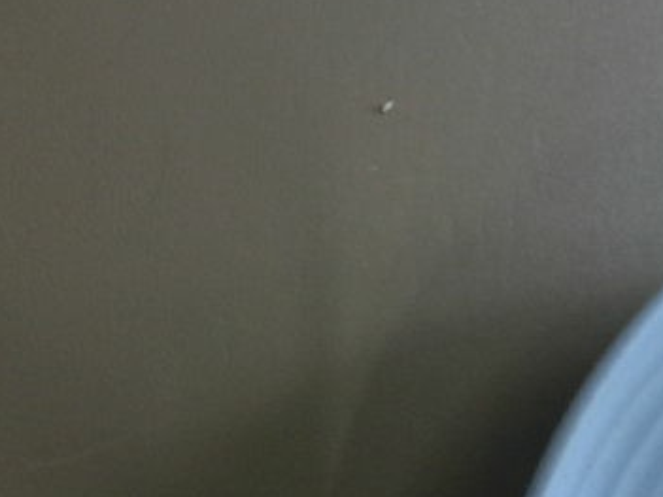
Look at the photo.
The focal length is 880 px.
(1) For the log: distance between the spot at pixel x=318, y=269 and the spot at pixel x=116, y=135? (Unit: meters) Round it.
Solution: Around 0.05 m.
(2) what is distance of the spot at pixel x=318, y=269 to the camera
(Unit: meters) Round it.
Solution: Roughly 0.18 m.
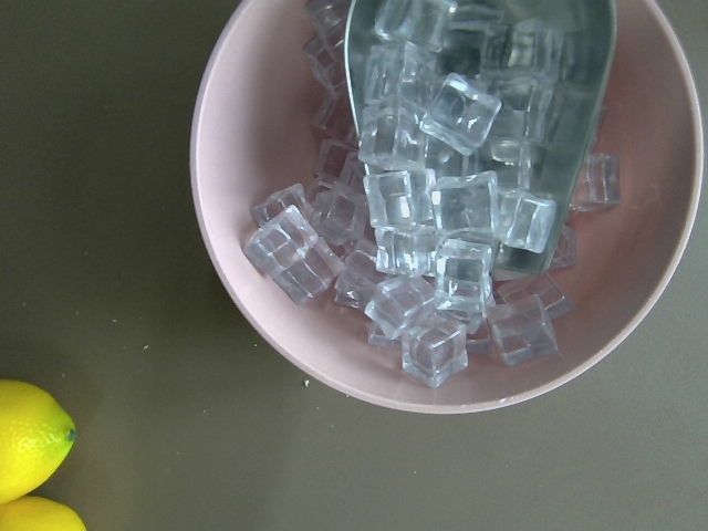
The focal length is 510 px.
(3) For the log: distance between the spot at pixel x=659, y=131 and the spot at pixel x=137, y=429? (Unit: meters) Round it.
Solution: Around 0.32 m.
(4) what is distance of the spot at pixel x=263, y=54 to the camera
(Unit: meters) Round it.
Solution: Roughly 0.23 m.
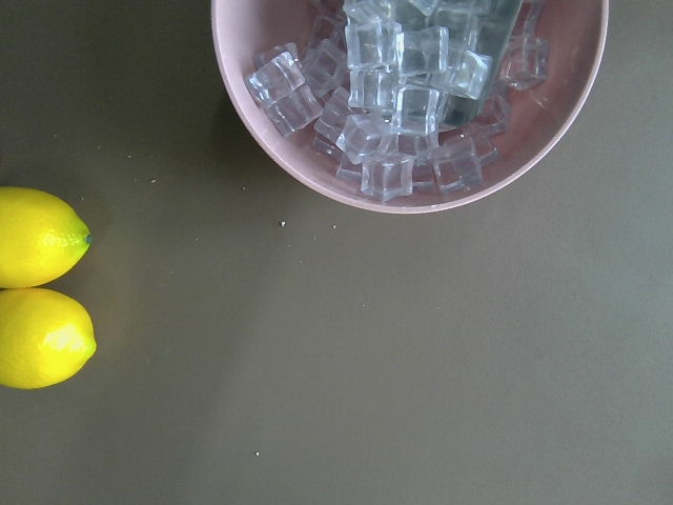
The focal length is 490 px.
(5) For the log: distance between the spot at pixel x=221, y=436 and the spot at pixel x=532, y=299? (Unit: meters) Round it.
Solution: Around 0.26 m.
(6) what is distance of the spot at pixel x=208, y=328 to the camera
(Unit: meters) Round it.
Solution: Roughly 0.37 m.
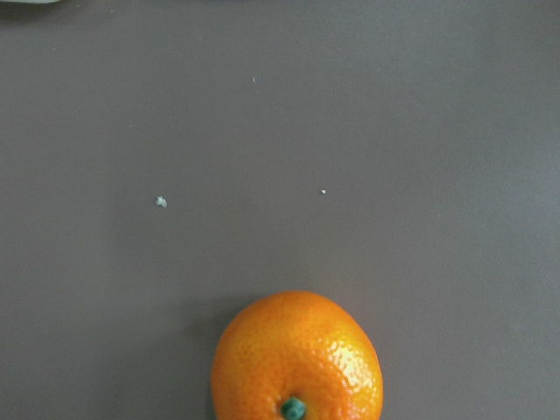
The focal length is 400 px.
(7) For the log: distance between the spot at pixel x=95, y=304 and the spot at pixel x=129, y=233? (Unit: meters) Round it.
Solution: Around 0.04 m.
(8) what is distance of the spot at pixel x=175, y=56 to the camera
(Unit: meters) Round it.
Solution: Roughly 0.21 m.
